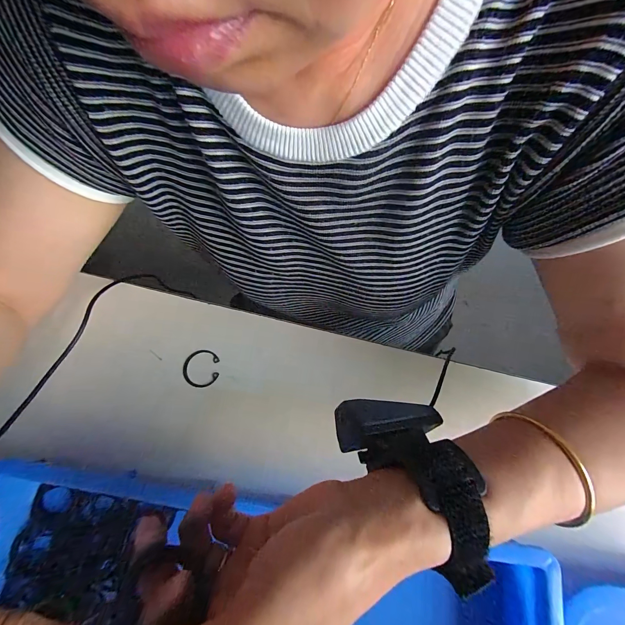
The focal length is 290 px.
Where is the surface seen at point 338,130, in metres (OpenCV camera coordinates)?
(0.013, -0.093, 0.149)

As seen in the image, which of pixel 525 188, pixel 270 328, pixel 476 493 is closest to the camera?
pixel 476 493

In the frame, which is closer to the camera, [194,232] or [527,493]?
[527,493]

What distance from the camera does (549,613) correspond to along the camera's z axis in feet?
0.640

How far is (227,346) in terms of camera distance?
0.972 feet

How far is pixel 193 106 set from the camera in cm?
15.7

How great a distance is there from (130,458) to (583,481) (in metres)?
0.319

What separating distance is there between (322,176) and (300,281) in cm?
10.1

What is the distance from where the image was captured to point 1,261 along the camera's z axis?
0.227 m

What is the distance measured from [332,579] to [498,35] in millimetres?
228

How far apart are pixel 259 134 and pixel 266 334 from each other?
19.8 cm

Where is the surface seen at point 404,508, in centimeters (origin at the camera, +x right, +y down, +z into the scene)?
(4.2, 8.9, 13.3)

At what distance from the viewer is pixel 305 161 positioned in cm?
16.6

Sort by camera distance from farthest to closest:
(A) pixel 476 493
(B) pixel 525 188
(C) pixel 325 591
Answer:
(B) pixel 525 188, (A) pixel 476 493, (C) pixel 325 591

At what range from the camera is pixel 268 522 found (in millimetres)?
172

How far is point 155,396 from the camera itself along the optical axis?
0.279 metres

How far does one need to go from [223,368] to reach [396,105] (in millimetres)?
253

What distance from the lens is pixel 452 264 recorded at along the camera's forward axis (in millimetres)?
225

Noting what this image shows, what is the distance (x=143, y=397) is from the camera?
275 mm

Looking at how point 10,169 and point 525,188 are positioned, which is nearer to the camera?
point 525,188

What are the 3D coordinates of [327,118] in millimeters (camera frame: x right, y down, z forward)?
(7, -98, 147)

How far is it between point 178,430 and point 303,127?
0.881 ft

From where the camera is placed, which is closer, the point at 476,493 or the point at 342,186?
the point at 476,493
